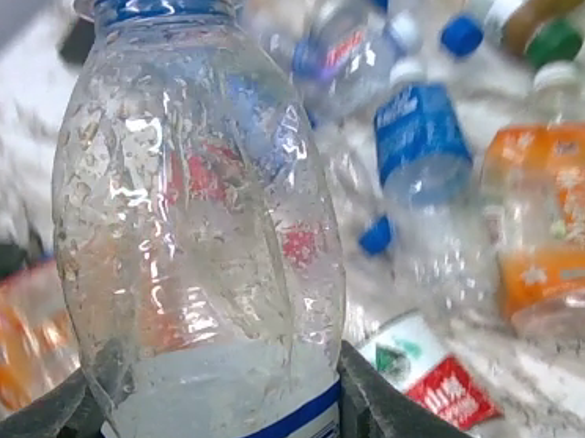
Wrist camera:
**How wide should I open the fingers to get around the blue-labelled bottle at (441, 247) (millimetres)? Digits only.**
61

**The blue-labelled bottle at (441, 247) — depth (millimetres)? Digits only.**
460

